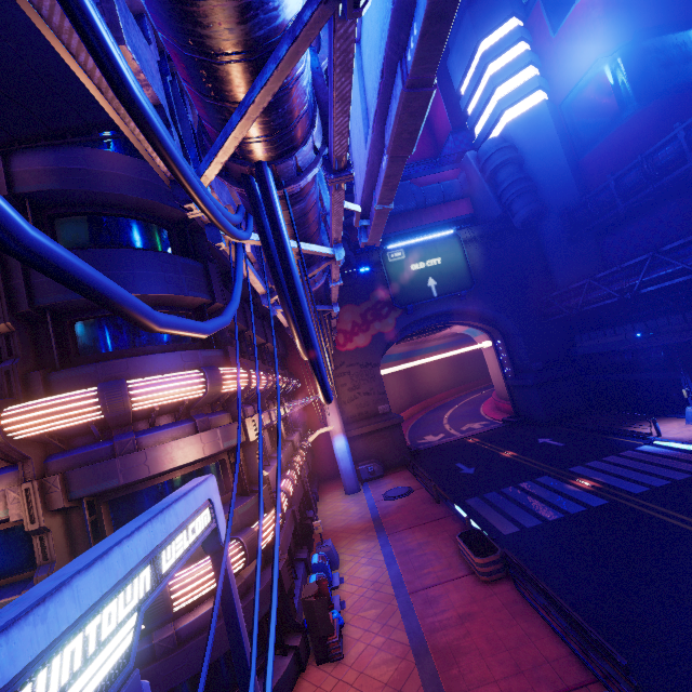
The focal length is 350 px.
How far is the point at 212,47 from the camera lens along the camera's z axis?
280 centimetres

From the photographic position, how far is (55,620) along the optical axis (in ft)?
6.79

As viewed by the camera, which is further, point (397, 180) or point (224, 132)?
point (397, 180)

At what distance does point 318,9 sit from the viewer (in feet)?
7.85

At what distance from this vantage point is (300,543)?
16.8 m

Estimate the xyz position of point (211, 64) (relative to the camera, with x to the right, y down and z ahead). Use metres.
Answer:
(-1.16, -2.42, 2.97)

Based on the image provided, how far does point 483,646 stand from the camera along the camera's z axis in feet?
31.4

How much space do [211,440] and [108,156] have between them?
8.55 metres

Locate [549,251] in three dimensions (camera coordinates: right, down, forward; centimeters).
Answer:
(1851, -859, 3142)

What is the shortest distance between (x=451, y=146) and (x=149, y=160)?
43740 mm

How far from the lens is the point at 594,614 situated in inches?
388

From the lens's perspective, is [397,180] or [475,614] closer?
[397,180]

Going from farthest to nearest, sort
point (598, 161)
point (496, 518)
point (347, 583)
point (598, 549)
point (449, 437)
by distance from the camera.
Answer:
point (449, 437), point (598, 161), point (496, 518), point (347, 583), point (598, 549)

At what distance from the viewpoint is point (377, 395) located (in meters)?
30.1

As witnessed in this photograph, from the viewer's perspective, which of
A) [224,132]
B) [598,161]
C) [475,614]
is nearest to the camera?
[224,132]

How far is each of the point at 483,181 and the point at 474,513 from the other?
2821 cm

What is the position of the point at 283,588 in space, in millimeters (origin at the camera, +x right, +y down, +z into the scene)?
(-1902, 7427, 10586)

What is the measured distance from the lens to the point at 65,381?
831 cm

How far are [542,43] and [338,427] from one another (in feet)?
123

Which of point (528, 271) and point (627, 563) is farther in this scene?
point (528, 271)

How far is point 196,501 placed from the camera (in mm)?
4215

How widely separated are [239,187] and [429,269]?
28.2 metres

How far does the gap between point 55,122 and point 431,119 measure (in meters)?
46.1
